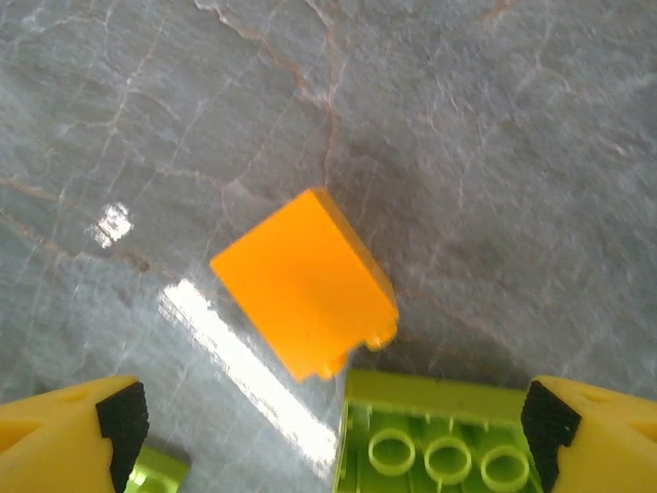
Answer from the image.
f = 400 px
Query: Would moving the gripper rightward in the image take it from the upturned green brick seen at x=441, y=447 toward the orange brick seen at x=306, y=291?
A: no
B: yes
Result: A: no
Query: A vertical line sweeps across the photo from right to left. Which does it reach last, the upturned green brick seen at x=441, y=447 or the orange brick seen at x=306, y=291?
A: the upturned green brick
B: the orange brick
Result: B: the orange brick
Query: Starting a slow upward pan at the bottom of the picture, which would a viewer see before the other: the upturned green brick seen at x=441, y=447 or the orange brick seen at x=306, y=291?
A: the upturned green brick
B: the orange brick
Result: A: the upturned green brick
